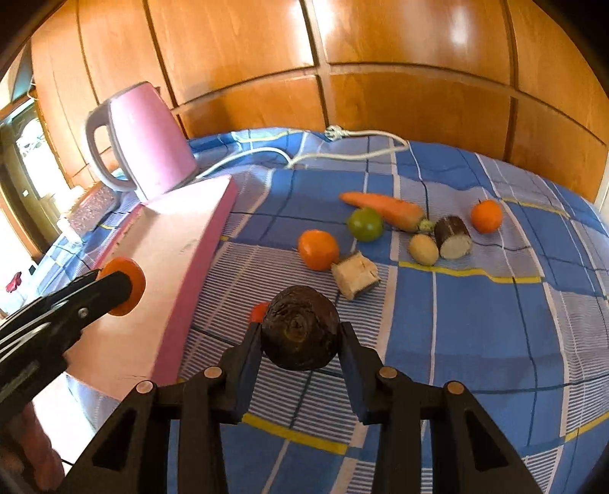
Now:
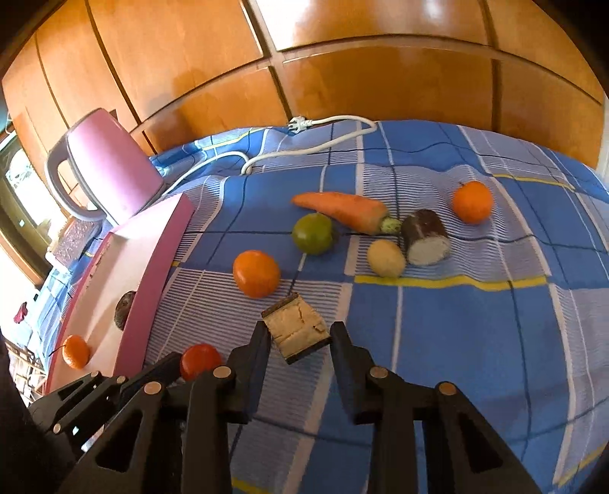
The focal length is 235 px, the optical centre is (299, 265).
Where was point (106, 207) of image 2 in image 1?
[138, 179]
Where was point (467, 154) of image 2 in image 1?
[482, 178]
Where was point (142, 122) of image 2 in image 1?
[178, 106]
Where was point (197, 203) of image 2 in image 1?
[241, 188]
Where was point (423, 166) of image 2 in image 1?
[446, 184]
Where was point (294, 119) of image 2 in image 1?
[331, 127]
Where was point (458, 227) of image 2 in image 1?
[474, 234]
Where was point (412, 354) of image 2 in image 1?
[447, 320]
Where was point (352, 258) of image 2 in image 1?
[395, 248]
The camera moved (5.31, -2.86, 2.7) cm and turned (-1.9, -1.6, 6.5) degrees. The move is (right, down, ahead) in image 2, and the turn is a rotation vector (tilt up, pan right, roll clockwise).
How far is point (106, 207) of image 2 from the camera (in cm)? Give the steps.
In image 1: (138, 179)
Lens distortion: too large to triangulate
Depth by eye ≈ 31.7 cm
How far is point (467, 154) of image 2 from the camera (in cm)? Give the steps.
In image 1: (482, 178)
Lens distortion: too large to triangulate
Depth by eye ≈ 21.9 cm
